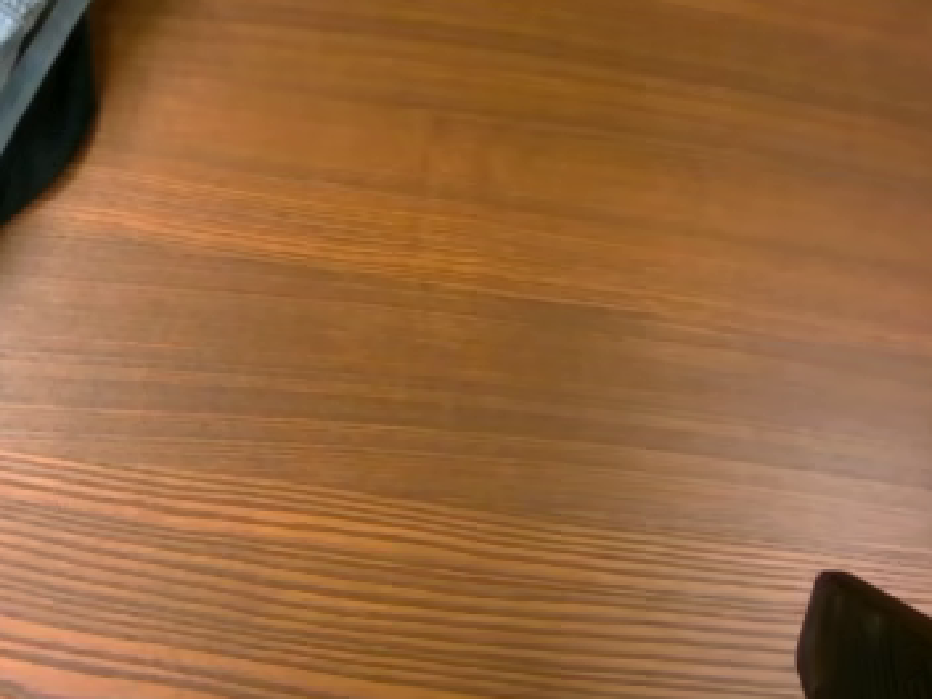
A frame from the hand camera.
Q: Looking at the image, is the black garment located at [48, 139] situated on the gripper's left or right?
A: Left
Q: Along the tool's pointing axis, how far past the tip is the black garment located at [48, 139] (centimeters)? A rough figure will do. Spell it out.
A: Thirty-eight centimetres
